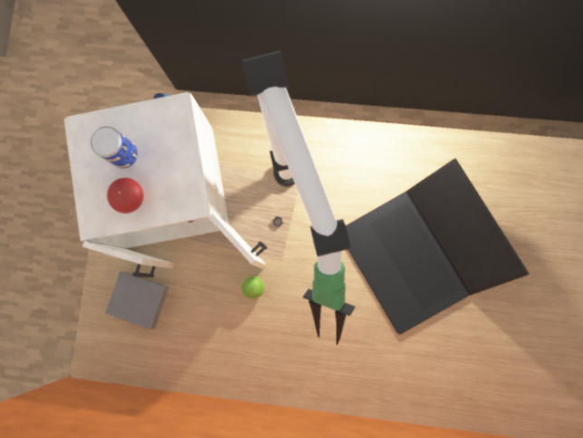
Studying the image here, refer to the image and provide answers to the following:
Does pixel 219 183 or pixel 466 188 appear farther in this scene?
pixel 219 183

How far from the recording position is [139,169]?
4.196 feet

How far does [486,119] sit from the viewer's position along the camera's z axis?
2.29m

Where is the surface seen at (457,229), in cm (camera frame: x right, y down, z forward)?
(41.5, 2.6, 145.4)

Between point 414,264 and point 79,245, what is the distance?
141.5 cm

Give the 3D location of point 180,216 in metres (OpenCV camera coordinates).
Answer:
(-0.248, -0.005, 1.263)

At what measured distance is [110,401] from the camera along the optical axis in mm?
1323

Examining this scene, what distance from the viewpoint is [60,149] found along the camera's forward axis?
2.34 metres

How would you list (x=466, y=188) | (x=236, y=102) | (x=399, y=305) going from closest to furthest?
(x=466, y=188), (x=399, y=305), (x=236, y=102)

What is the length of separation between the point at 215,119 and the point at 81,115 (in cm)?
40.6

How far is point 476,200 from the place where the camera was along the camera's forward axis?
1.38m

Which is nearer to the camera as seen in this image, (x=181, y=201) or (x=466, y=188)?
(x=181, y=201)

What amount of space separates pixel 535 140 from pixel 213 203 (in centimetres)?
88.0

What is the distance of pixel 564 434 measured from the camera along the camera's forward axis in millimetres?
1471

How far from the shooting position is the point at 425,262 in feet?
4.99

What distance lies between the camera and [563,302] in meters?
1.51

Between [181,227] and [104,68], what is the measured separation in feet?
3.81
